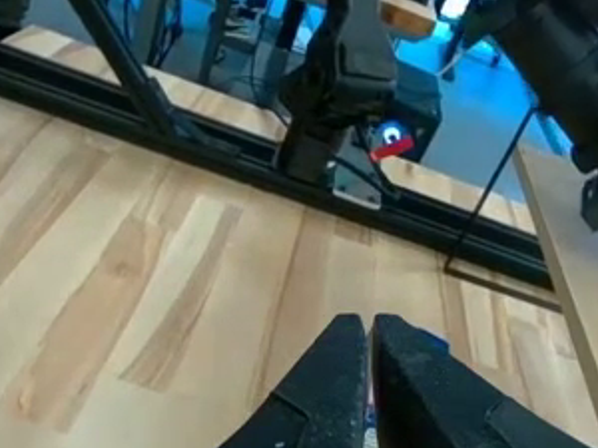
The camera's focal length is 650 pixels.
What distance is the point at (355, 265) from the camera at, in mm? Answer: 587 mm
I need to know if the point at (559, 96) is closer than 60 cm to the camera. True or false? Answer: true
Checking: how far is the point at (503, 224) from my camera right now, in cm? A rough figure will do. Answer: 70 cm
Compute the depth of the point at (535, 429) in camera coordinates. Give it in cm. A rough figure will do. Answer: 7 cm
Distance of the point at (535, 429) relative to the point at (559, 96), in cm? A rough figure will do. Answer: 39 cm
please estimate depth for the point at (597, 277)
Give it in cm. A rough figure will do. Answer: 39 cm
